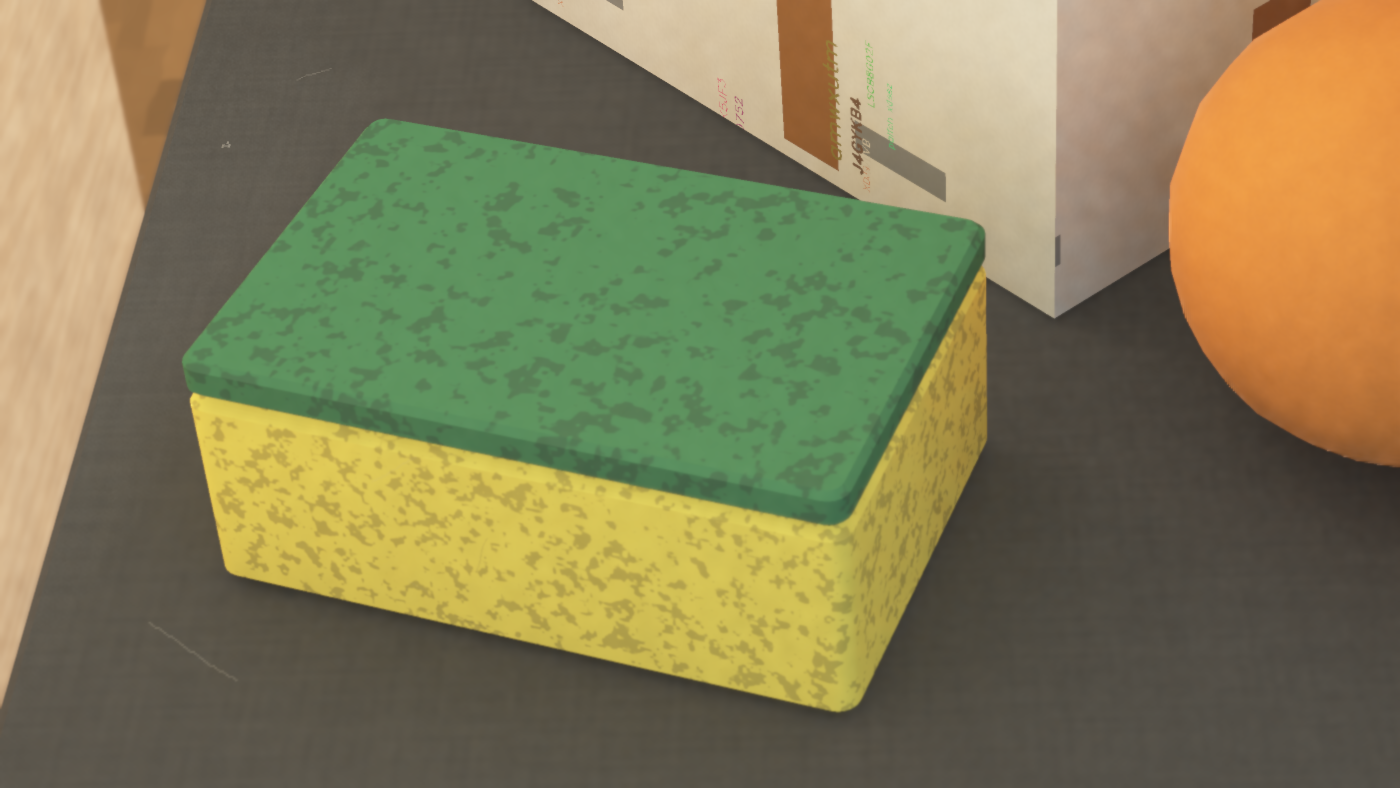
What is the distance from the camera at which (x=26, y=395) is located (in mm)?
1581

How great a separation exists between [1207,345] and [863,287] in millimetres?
52

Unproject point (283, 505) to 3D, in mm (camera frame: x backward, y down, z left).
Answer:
(-441, 16, 58)

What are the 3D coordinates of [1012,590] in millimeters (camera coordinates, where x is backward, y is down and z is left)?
(-445, 28, -44)

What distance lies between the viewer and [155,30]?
6.924 ft

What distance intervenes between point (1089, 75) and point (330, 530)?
13.0 cm

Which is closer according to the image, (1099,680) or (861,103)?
(1099,680)

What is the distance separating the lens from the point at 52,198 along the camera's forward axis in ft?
5.377

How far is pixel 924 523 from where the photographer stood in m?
0.441

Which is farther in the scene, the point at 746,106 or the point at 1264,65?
the point at 746,106

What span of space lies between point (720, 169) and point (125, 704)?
14.7 cm

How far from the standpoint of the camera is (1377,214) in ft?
1.372

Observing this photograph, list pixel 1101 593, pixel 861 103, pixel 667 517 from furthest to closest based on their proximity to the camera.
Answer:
pixel 861 103, pixel 1101 593, pixel 667 517

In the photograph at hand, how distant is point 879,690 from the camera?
431 millimetres

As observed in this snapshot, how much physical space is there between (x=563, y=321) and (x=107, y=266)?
1352 millimetres

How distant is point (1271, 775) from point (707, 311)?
9.7 cm

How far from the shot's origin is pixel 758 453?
0.408m

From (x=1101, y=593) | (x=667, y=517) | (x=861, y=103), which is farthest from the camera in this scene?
(x=861, y=103)

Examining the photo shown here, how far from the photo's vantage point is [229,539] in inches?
17.72

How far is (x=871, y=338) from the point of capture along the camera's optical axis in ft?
1.396

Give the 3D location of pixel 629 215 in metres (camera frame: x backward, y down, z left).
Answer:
(-0.451, -0.025, 0.010)

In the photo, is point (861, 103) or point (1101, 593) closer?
point (1101, 593)

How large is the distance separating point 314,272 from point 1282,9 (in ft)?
0.519
